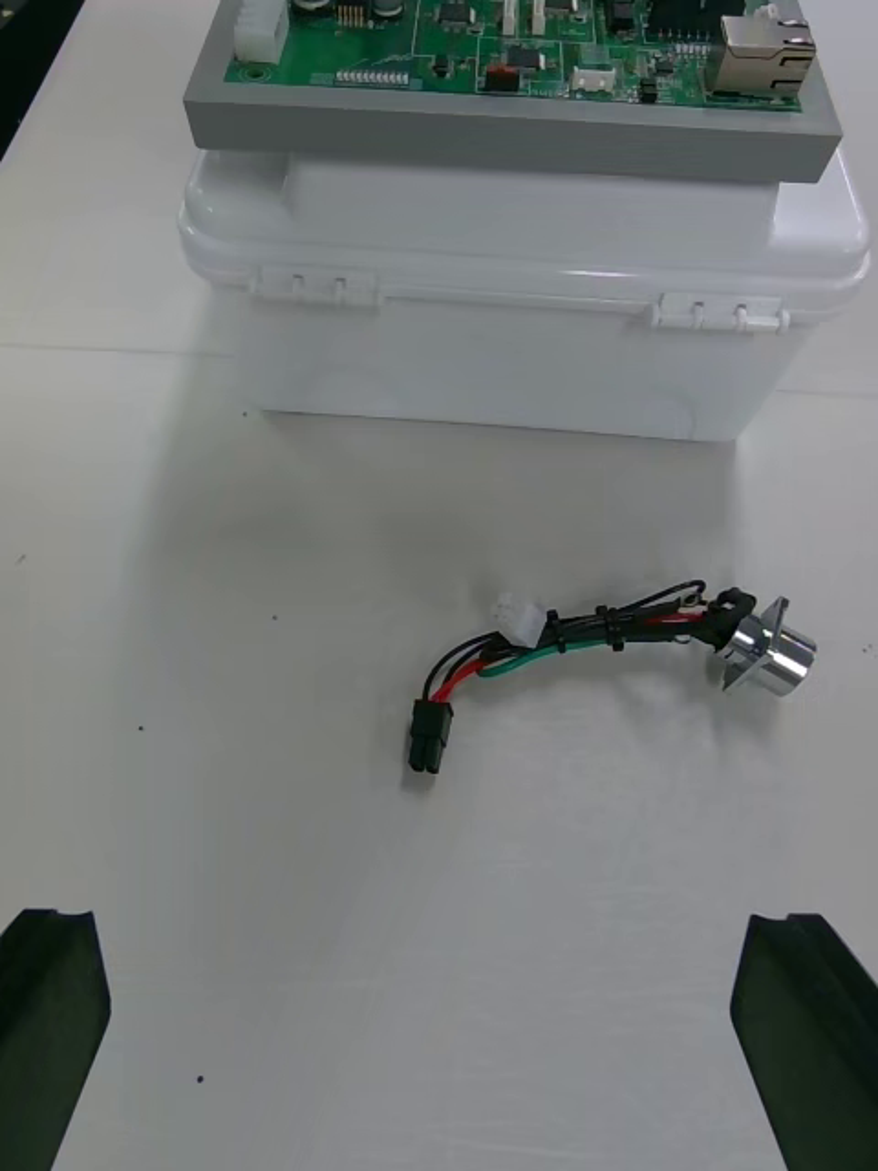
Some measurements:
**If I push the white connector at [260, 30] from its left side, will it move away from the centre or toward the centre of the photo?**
toward the centre

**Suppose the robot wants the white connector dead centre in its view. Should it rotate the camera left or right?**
left

